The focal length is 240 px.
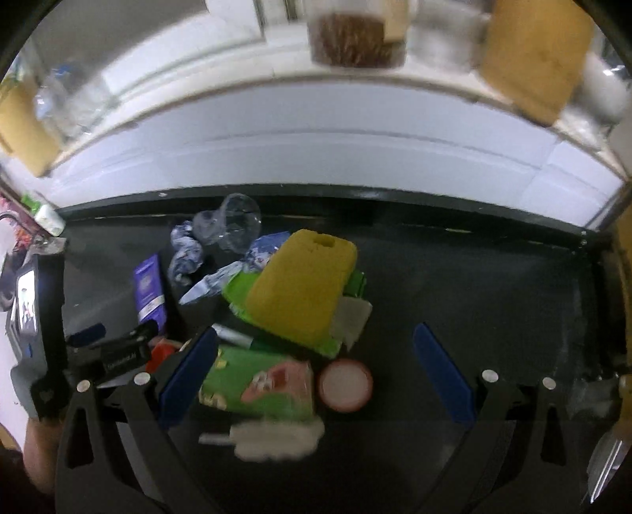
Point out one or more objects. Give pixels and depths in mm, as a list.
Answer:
- green snack bag (261, 384): 189 mm
- round red-rimmed lid (346, 386): 206 mm

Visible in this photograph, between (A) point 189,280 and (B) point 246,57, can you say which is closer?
(B) point 246,57

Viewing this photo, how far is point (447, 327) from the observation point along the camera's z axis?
0.748 ft

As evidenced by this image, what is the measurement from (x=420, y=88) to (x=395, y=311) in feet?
0.700

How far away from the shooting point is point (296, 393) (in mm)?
184

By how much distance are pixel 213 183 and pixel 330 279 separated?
209 millimetres

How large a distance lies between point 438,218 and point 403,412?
22.1 centimetres

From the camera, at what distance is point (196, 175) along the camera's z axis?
0.890 ft

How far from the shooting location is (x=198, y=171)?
264mm

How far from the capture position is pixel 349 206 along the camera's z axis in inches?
10.74

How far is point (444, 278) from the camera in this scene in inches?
9.89

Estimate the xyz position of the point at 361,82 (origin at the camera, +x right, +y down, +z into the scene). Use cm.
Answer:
(3.4, -13.7, 14.9)

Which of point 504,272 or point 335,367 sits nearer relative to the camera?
point 335,367

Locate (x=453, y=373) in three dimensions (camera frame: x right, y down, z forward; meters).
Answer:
(0.049, 0.041, 0.071)

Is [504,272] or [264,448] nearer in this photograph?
[264,448]

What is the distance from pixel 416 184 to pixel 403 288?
0.116m

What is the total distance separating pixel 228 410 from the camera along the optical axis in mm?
209

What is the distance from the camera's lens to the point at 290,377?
0.189 metres
